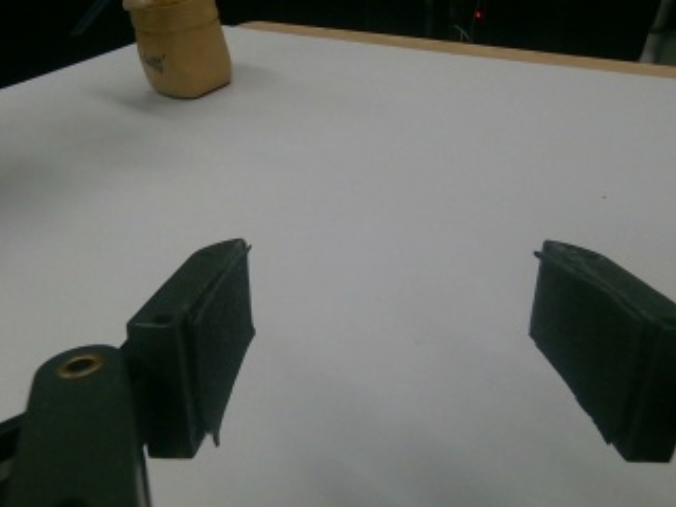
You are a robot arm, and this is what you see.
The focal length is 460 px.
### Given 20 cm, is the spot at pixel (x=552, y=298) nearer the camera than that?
yes

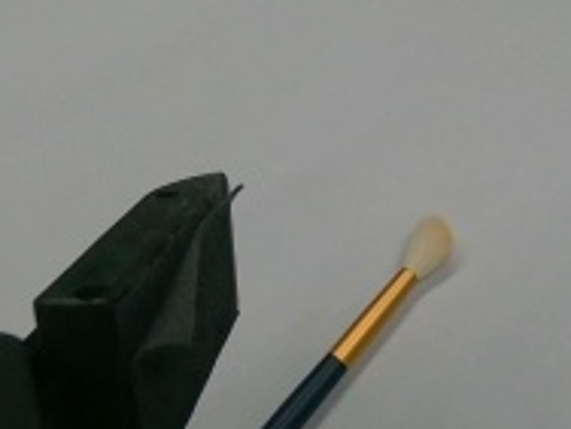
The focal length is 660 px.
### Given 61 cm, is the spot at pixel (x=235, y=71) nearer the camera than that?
yes

